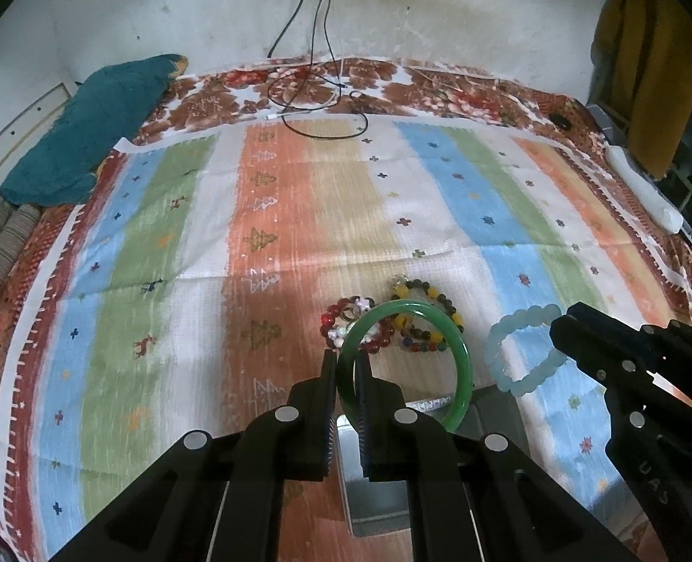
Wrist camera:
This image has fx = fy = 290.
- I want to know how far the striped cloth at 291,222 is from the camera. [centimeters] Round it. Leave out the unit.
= 38
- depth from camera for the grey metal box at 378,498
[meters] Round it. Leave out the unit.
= 0.19
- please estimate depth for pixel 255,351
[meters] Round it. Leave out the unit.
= 0.27
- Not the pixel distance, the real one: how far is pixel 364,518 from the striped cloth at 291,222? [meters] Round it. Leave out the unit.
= 0.34
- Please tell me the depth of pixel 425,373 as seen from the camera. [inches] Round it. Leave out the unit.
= 11
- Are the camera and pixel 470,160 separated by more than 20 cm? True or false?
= True.
